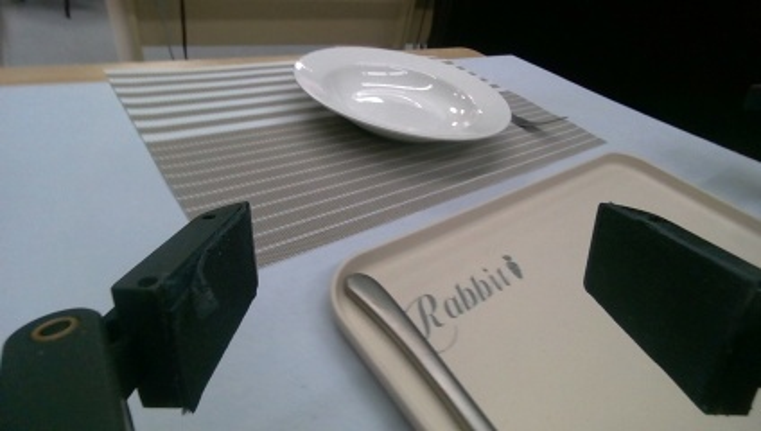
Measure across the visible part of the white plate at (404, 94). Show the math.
Real size ≈ 20.3 cm
Edges: (295, 75), (509, 118)
Apparent size = sqrt((509 - 295)^2 + (118 - 75)^2) = 218 px
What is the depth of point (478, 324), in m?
0.211
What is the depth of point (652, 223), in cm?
8.3
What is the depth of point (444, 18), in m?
1.609
